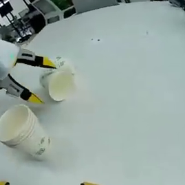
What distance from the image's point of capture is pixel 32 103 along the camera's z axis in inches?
15.94

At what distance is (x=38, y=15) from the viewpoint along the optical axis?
3.541 m

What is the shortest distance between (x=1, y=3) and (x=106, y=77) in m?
5.823

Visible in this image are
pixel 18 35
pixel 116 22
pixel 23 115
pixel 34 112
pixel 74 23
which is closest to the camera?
pixel 23 115

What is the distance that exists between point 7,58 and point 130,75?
0.288 m

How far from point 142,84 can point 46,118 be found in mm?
250

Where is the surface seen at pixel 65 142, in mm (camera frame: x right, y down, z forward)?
(-52, 101, 279)

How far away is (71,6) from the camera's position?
192.8 centimetres

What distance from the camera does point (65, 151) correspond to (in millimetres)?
262

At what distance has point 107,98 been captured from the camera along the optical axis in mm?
335

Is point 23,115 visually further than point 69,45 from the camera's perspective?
No

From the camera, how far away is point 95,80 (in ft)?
1.293

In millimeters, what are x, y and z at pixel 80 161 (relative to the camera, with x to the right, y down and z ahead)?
(-16, 124, 239)

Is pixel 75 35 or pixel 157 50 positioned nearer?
pixel 157 50

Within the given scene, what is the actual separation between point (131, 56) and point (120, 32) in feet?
0.645

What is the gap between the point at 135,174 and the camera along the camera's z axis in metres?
0.201

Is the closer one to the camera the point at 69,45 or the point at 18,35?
the point at 69,45

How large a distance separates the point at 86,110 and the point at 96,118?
0.111 ft

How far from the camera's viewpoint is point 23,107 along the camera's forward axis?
0.737 ft

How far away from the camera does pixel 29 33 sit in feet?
13.913

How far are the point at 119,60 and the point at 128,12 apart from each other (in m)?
0.532

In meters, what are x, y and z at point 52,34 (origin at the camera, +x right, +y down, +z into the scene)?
(-0.229, -0.377, 0.854)

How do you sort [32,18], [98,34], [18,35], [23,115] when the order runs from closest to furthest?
[23,115]
[98,34]
[32,18]
[18,35]
